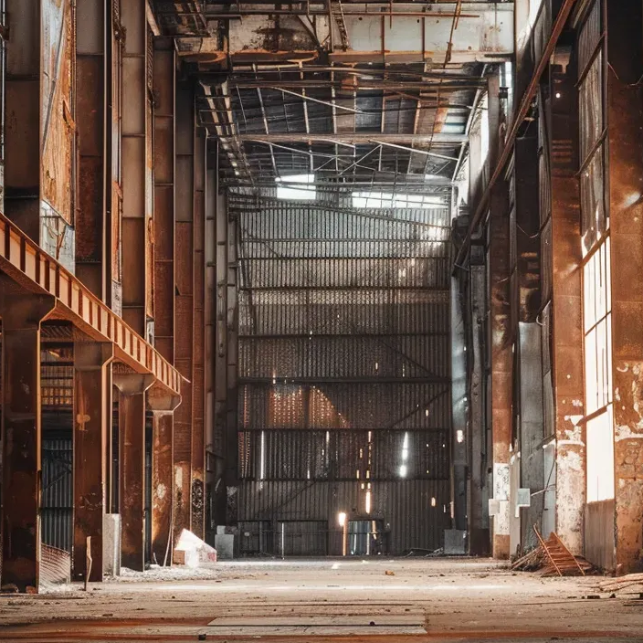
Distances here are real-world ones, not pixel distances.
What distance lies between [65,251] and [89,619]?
10.4m

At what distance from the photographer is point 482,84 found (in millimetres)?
36627

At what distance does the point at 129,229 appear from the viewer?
1194 inches

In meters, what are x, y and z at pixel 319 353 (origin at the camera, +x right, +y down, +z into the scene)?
(-0.08, 1.11, 49.20)

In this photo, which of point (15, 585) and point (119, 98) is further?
point (119, 98)

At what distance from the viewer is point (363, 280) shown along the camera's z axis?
4967cm

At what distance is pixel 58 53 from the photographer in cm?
2338

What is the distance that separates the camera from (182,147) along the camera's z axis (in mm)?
37354

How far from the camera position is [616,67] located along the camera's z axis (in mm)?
21710

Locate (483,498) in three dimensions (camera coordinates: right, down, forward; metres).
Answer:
(4.56, 4.97, 40.31)

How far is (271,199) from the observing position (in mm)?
49783

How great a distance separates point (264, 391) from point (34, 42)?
28959mm

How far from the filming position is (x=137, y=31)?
3101cm

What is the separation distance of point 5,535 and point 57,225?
567 cm

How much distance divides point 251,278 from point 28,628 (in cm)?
3693

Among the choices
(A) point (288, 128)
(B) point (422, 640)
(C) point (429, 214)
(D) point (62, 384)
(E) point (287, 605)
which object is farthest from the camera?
(C) point (429, 214)

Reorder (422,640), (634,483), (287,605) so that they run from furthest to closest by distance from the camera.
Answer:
(634,483) > (287,605) > (422,640)

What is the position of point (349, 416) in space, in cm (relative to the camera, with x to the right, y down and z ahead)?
(95, 322, 4881)

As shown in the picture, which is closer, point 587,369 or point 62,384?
point 587,369

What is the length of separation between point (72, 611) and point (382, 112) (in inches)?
1065

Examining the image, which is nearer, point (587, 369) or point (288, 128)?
point (587, 369)

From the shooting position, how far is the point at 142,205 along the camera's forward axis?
30377mm

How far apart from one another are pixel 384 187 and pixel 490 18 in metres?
15.8
